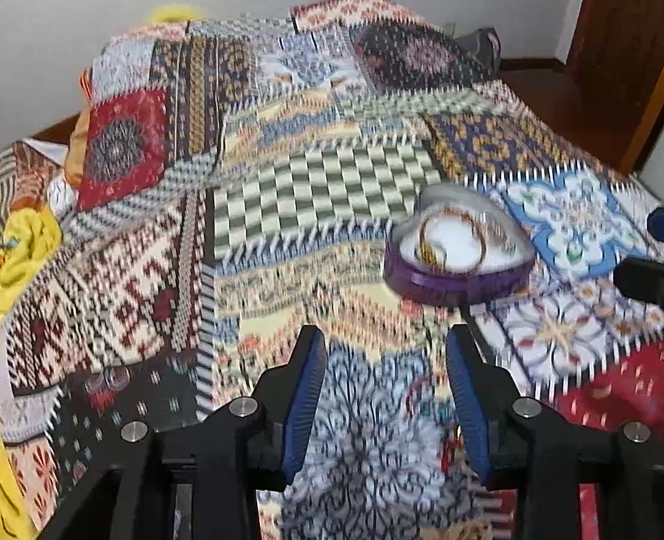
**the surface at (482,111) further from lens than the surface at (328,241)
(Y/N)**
Y.

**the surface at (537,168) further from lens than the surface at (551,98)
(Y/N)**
N.

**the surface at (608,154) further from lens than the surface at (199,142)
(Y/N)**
Y.

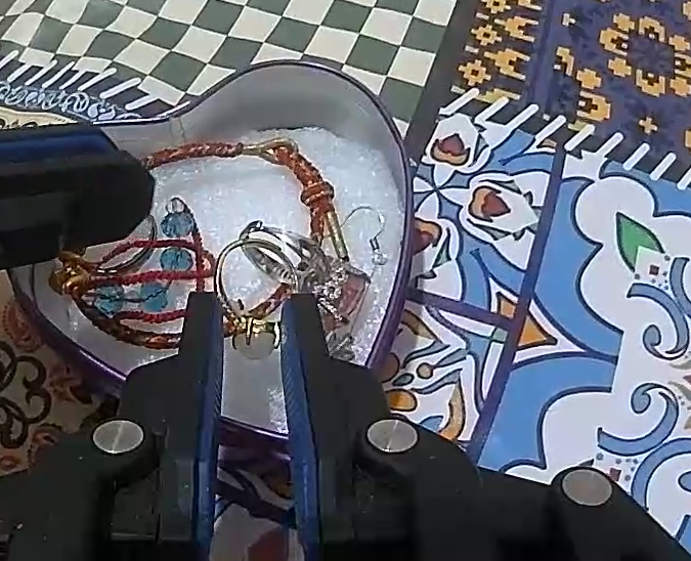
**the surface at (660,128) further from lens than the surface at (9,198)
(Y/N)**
Y.

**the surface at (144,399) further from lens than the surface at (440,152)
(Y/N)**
N.

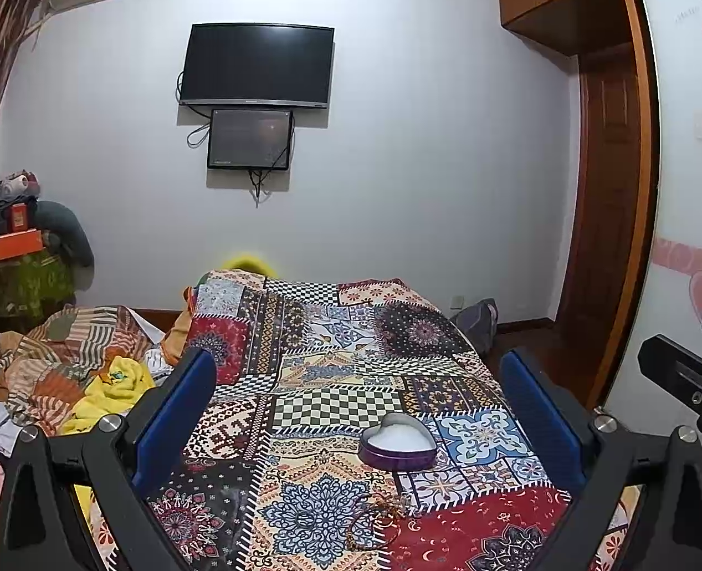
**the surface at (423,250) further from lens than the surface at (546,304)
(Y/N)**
N.

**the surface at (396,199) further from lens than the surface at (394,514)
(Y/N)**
Y.

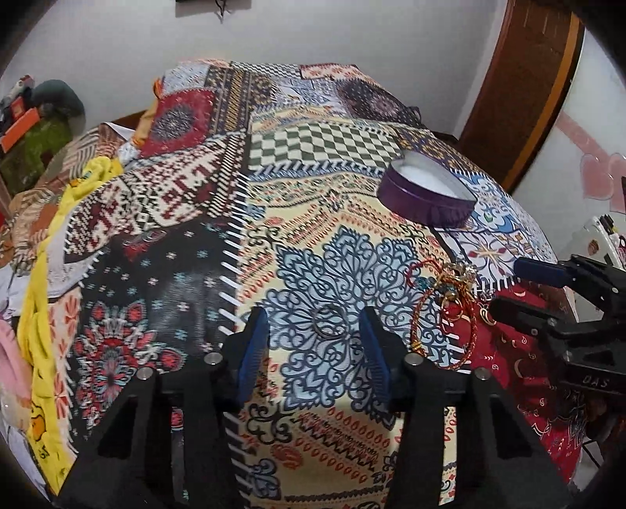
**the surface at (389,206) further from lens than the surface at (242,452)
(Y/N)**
Y.

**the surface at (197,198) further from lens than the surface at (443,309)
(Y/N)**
Y.

